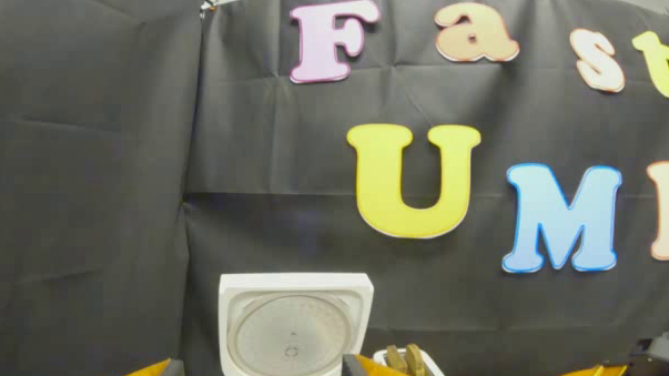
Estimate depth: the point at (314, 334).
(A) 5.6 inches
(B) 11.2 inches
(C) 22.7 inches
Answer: C
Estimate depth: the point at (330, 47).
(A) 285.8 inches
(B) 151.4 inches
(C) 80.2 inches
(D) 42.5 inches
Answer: D
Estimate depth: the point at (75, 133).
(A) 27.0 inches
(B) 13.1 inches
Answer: A
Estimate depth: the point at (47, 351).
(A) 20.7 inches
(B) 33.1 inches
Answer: A
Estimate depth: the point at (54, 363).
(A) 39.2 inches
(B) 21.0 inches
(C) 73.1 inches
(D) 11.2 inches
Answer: B
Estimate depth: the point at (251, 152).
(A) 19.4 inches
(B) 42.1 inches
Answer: B
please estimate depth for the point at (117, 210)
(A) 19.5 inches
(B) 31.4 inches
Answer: B
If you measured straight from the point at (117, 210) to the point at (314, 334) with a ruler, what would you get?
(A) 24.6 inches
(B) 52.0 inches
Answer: A
